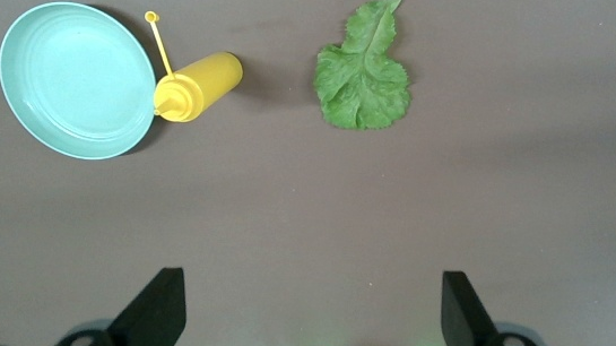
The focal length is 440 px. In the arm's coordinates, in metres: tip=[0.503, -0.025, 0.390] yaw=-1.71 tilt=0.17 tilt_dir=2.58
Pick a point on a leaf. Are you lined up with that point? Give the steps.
Leaf: pixel (359, 85)
Going straight down, the gripper lands at: (355, 86)
Error right in the image ≈ 0.005 m
Error up in the image ≈ 0.002 m
Image right, in the arm's axes = (cos(yaw), sin(yaw)) = (cos(-1.71), sin(-1.71)) = (-0.139, -0.990)
Image up, in the arm's axes = (-sin(yaw), cos(yaw)) = (0.990, -0.139)
Move = error right * image right + error up * image up = 0.005 * (-0.139, -0.990) + 0.002 * (0.990, -0.139) = (0.001, -0.005) m
Goal = tip + move = (0.503, -0.025) + (0.001, -0.005) = (0.504, -0.030) m
Length of the move = sqrt(0.001^2 + (-0.005)^2) = 0.005 m
Lined up (within 0.02 m)? 0.005 < 0.02, so yes
